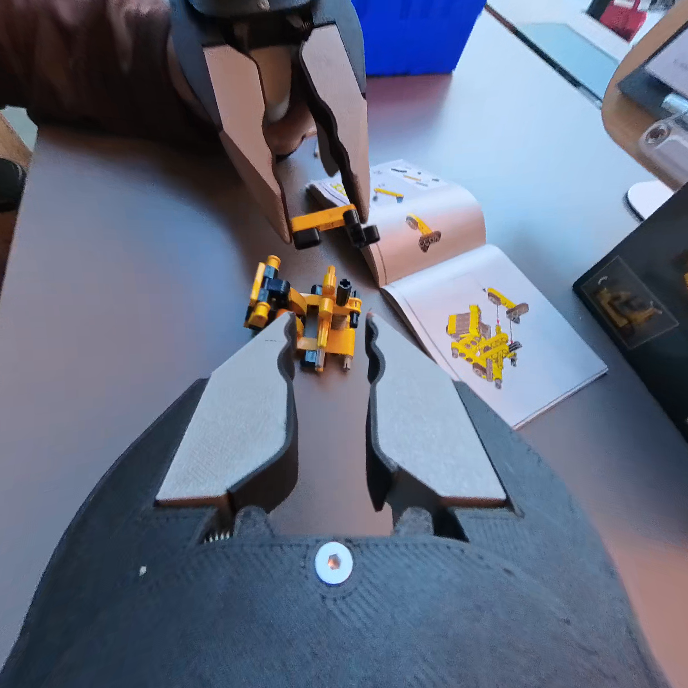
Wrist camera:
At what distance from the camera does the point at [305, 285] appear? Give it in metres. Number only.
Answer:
0.217
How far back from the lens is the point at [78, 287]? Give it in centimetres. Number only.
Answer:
19.6
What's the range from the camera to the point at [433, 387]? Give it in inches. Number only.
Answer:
3.7
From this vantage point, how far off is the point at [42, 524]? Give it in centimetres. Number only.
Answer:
13.7
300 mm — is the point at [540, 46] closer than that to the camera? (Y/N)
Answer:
N
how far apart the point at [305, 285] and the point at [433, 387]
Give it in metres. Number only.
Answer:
0.145
